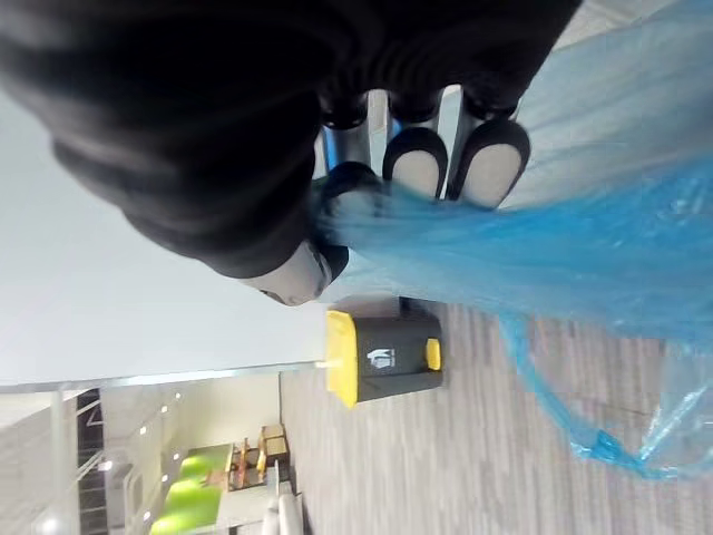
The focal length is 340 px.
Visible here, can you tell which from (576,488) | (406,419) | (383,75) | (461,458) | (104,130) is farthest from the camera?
(406,419)

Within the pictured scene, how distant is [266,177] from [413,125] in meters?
0.06

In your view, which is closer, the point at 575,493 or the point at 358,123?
the point at 358,123

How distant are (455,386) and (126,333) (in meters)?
1.23

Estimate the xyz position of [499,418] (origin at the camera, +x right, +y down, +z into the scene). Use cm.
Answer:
(42.3, 38.9, 91.7)

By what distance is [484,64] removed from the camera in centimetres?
6.7

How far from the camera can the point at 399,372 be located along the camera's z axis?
49.32 inches

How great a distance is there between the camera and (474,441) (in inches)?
39.60

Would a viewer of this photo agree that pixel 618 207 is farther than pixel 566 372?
No

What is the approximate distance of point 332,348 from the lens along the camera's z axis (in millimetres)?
1428

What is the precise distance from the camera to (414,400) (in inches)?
52.78

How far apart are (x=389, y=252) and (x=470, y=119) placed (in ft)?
0.15

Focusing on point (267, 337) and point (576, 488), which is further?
point (267, 337)

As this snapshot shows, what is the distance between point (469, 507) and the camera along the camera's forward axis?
3.329 ft

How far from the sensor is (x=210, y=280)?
1393 mm

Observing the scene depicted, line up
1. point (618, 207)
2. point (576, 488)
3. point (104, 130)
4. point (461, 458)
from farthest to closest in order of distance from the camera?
point (461, 458)
point (576, 488)
point (618, 207)
point (104, 130)

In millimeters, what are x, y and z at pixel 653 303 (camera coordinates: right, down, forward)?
(111, 9, 119)

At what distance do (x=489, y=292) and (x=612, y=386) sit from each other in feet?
2.40

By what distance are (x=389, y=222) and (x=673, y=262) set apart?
0.10 metres

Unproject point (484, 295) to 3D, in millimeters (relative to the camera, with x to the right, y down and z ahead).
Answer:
(51, 7, 123)

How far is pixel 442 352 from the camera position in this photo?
46.03 inches

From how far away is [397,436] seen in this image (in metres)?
1.49

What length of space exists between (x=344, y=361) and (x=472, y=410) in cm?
49.0
